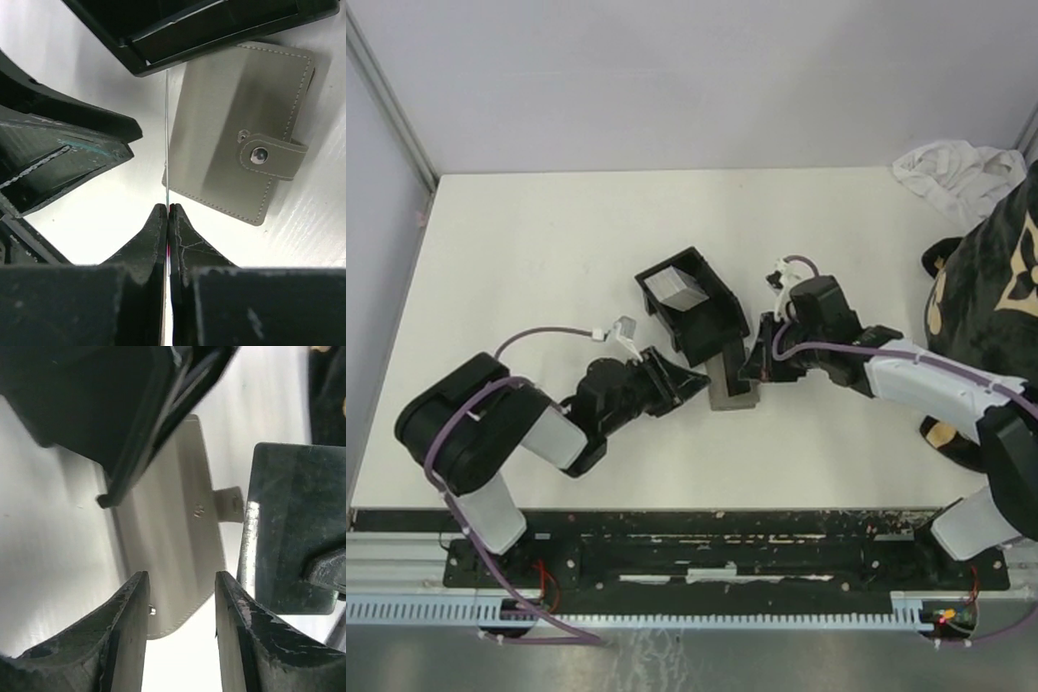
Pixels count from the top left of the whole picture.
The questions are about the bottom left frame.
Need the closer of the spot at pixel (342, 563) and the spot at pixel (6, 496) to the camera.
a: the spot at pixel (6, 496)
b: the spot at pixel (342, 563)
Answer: a
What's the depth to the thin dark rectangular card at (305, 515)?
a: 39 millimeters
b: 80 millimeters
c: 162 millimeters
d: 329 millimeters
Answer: c
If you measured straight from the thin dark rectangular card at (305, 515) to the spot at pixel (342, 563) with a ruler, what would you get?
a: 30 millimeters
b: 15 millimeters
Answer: a
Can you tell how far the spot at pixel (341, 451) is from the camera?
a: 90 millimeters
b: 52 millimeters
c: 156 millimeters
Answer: c
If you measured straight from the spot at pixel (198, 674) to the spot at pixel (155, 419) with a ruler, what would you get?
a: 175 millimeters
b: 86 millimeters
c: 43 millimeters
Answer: a
